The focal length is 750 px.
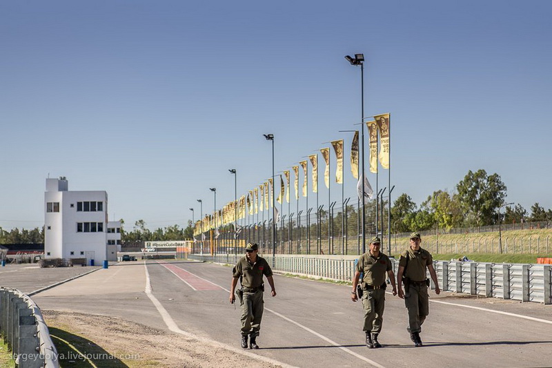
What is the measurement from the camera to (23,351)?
769 centimetres

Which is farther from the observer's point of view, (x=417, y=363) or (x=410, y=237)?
(x=410, y=237)

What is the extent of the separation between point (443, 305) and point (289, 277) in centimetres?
2628

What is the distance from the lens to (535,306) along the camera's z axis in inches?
825

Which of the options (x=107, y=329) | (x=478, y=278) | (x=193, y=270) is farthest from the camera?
(x=193, y=270)

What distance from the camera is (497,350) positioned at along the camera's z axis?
12.5 m

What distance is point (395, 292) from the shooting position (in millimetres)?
13406

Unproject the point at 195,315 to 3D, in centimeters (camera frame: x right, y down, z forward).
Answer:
(-221, 360, 2056)

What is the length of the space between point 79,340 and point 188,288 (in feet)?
69.1

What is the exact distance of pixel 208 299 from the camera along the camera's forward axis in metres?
27.2

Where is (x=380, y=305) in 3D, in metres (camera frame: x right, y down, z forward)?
(1.82, 2.11, 13.01)

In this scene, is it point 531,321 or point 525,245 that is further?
point 525,245

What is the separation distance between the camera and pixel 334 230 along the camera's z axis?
51.8 metres

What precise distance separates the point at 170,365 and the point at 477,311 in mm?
10729

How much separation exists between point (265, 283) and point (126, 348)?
2642 centimetres

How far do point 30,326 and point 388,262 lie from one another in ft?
22.6

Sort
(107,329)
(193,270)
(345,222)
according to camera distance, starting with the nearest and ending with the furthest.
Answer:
(107,329) < (345,222) < (193,270)

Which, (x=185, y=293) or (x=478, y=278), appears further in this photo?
(x=185, y=293)

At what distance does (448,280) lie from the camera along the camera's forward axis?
92.1 ft

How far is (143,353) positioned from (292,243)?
54179 mm

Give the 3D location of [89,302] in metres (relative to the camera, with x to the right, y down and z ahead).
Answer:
(-6.78, 4.29, 27.22)

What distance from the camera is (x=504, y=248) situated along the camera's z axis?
78.4m

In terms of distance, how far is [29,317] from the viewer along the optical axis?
9352 mm
